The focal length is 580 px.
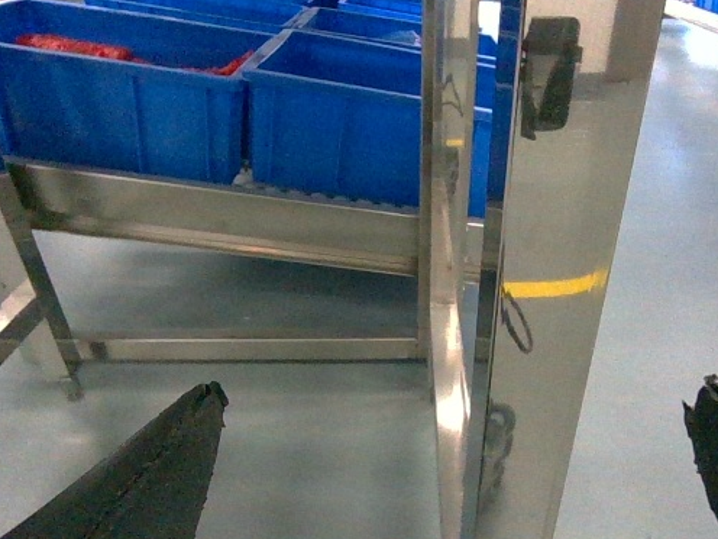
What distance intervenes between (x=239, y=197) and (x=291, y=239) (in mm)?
99

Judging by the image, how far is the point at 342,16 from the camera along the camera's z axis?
1429 mm

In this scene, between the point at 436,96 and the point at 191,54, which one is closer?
the point at 436,96

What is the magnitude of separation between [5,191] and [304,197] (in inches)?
15.15

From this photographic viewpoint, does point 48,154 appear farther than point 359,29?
No

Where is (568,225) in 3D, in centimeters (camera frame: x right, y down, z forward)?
(6.7, -1.4, 18.1)

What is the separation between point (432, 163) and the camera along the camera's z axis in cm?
71.5

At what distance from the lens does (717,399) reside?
87 millimetres

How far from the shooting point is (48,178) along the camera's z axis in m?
0.864

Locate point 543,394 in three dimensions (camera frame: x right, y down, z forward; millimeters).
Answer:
(71, 48, 220)

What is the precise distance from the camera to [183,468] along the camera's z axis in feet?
0.296

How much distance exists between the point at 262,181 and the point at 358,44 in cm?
38.1

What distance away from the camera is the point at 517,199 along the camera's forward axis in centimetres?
17.9

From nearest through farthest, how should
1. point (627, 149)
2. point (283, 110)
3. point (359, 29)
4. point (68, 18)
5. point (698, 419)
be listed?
point (698, 419) < point (627, 149) < point (283, 110) < point (68, 18) < point (359, 29)

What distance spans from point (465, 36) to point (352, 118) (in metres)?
0.235

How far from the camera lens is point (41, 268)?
0.841 metres

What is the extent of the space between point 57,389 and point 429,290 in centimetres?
62.3

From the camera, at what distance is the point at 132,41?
1109 millimetres

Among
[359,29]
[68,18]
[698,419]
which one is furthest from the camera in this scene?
[359,29]

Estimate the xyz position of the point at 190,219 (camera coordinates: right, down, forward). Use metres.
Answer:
(-0.249, -0.074, 0.884)

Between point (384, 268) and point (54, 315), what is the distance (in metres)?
0.485

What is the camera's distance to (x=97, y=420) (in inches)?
35.40

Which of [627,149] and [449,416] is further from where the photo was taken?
[449,416]
